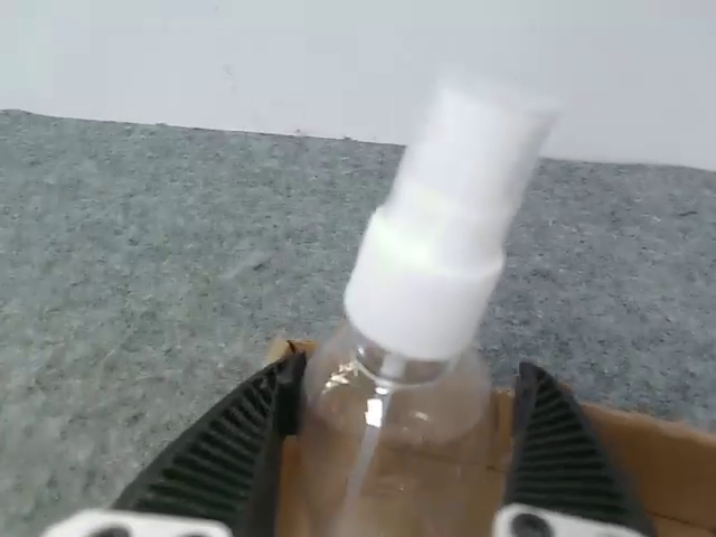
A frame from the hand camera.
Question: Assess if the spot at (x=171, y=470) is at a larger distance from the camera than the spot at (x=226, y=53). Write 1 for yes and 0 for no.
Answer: 0

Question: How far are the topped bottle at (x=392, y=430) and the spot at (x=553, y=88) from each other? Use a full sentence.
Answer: Going straight from the topped bottle at (x=392, y=430) to the spot at (x=553, y=88) covers 25.3 centimeters.

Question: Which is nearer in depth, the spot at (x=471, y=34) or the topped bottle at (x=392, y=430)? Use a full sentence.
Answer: In the depth comparison of the spot at (x=471, y=34) and the topped bottle at (x=392, y=430), the closer one is the topped bottle at (x=392, y=430).

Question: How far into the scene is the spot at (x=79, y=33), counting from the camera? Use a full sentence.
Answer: The camera sees the spot at (x=79, y=33) at a depth of 30.5 centimeters.

